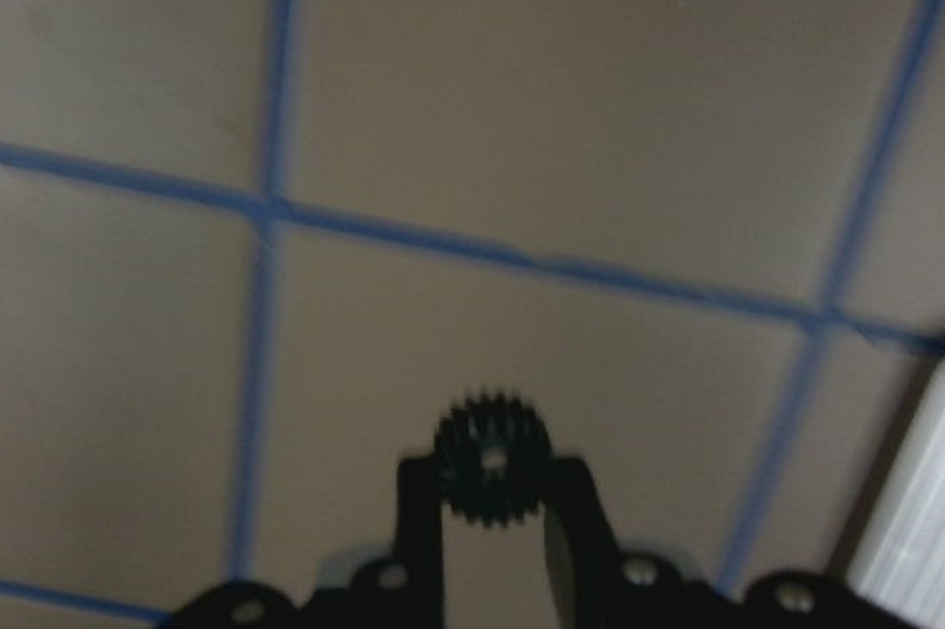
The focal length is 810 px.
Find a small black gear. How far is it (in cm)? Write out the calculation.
Position in the image: (491, 442)
Opposite edges: (493, 397), (493, 520)
Span in the image = 520 - 397 = 123 px
True span: about 2.3 cm
Distance from the camera = focal length * true span / span in the image = 810 * 2.3 / 123 = 15.1 cm
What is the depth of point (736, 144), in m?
0.325
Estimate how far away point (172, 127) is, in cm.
33.2
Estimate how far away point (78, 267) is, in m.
0.357
